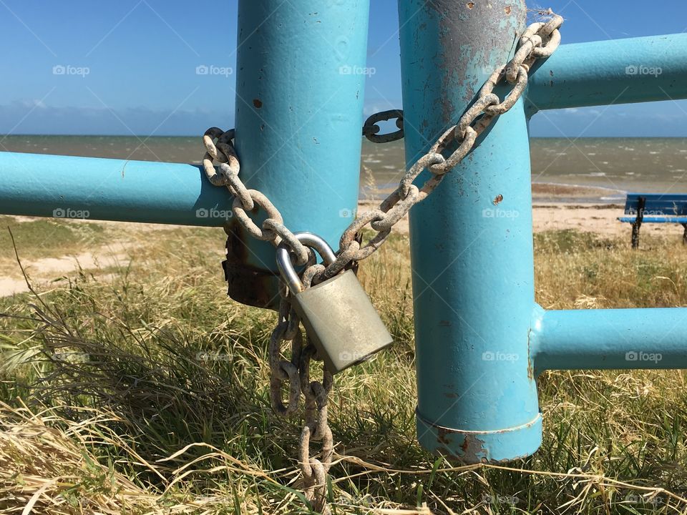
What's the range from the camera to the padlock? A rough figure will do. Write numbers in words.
fifty-eight centimetres

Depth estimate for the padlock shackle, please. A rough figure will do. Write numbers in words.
fifty-eight centimetres

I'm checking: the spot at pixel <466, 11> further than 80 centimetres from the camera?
no

